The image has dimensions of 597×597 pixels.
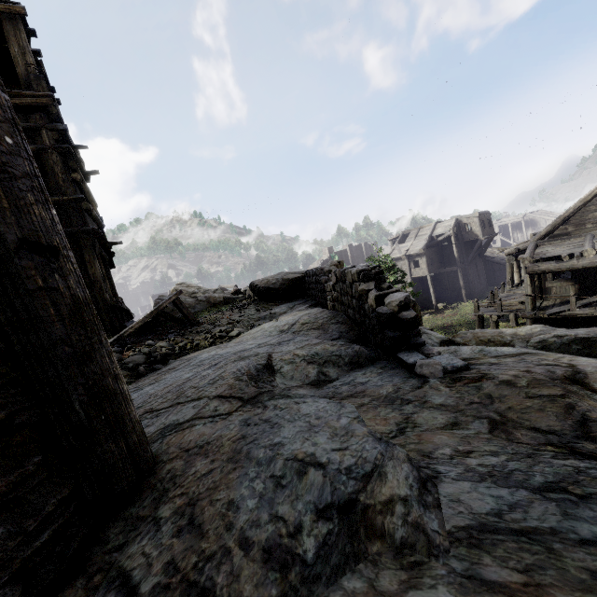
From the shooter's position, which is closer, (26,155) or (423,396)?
(26,155)

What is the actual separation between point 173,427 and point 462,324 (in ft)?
91.8

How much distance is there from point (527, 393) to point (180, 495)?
62.7 inches

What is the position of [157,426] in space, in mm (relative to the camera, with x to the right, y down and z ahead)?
(-924, 838, 1951)

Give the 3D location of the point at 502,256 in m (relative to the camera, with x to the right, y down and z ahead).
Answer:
(31.43, -6.40, 46.03)

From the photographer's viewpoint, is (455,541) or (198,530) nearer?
(455,541)

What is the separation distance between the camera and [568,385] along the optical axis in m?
1.37

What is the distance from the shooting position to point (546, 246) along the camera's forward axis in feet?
50.9

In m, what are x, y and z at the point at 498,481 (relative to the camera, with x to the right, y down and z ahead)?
(0.65, 0.59, 0.97)

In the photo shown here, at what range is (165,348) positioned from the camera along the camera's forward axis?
4750 mm

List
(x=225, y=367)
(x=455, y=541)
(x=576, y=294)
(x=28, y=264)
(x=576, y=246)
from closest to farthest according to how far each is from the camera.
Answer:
(x=455, y=541), (x=28, y=264), (x=225, y=367), (x=576, y=246), (x=576, y=294)

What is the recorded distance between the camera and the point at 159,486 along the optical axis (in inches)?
52.1

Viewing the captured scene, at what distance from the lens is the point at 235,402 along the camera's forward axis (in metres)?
1.96

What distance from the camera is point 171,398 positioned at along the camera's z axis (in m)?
2.42

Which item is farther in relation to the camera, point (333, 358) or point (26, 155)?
point (333, 358)

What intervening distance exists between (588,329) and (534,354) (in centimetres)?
1124

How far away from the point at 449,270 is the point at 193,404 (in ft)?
127

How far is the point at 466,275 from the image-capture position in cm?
3647

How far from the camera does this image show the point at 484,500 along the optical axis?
0.91 m

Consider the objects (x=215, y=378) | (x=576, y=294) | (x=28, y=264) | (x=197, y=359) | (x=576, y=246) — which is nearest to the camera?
(x=28, y=264)

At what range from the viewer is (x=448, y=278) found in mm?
38125

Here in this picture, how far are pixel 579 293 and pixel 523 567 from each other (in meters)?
19.8

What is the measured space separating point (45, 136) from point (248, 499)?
1029cm
